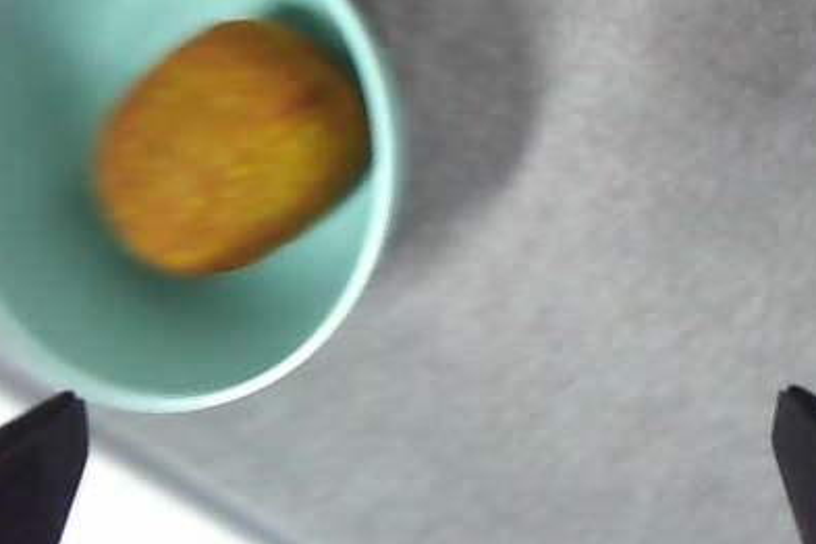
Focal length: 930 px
What's the approach distance from the fingertips to the bowl at (1, 115)?
1) 8.3cm
2) 20.9cm
3) 33.1cm
4) 13.1cm
-> 4) 13.1cm
What's the lateral misalignment of the bowl at (1, 115) relative to the jaws?
1) left 11.2cm
2) right 11.2cm
-> 1) left 11.2cm
In the tool frame, what's the up-or-down component of the offset to the bowl at (1, 115) from the tool axis, in centimetres?
-> Up 0.3cm.
